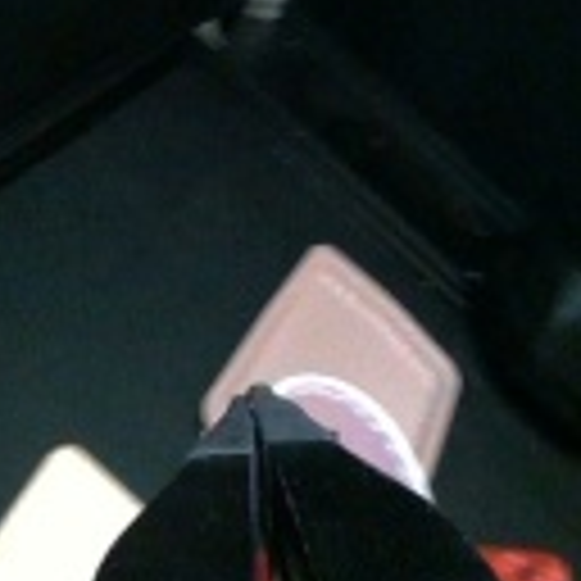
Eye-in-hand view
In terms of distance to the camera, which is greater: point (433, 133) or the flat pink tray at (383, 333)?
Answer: point (433, 133)
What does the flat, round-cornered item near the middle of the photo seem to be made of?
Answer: Probably plastic
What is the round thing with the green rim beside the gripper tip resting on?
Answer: Its rim is white, not green; it seems to be on a flat pink tray.
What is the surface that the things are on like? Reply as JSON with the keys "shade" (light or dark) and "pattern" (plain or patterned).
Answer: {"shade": "dark", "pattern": "plain"}
